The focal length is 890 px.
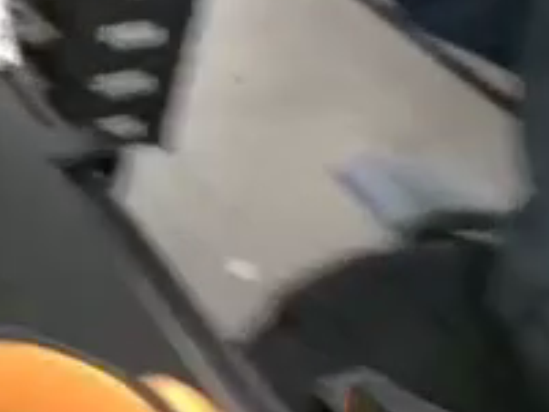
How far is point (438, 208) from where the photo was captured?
98.5 cm

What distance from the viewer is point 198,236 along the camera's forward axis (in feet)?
6.000

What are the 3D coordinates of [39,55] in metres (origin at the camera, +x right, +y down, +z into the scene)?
(-0.179, -0.116, 0.666)

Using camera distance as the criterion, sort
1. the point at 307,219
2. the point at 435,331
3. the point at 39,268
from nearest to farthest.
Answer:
the point at 39,268
the point at 435,331
the point at 307,219

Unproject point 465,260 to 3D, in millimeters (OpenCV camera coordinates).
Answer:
(157, 49, 826)

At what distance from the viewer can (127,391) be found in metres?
0.220

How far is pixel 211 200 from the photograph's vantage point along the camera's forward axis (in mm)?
1930

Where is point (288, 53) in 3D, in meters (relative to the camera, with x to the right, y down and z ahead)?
(0.021, -0.411, 2.518)

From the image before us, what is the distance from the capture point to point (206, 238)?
1.828m

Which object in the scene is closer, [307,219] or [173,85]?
[173,85]

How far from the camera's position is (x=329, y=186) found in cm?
208.8

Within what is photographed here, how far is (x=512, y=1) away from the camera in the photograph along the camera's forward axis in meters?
0.702

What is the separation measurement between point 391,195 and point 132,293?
2.043 ft

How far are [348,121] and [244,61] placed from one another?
1.059 ft

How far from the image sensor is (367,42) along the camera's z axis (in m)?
2.686

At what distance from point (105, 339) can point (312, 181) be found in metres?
1.736

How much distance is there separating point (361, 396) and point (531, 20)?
0.639m

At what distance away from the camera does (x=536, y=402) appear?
683 millimetres

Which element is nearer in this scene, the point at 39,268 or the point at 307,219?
the point at 39,268

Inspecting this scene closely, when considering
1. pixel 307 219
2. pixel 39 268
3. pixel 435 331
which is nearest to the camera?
pixel 39 268

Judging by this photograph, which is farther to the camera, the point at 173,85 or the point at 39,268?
the point at 173,85

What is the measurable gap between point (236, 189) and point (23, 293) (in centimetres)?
162.1

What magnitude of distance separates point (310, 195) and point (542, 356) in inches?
53.75
